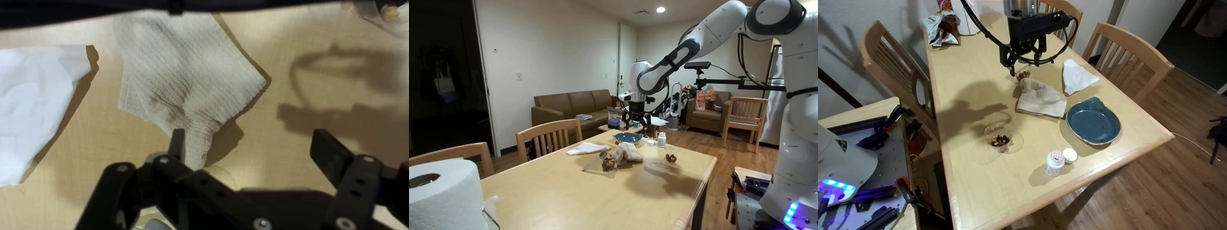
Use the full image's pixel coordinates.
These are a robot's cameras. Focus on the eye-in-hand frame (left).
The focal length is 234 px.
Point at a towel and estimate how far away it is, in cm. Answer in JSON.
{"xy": [194, 70], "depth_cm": 28.3}
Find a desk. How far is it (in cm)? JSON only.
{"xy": [105, 134], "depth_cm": 33.7}
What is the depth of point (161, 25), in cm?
26.1
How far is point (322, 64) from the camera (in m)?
0.30
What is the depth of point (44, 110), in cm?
31.7
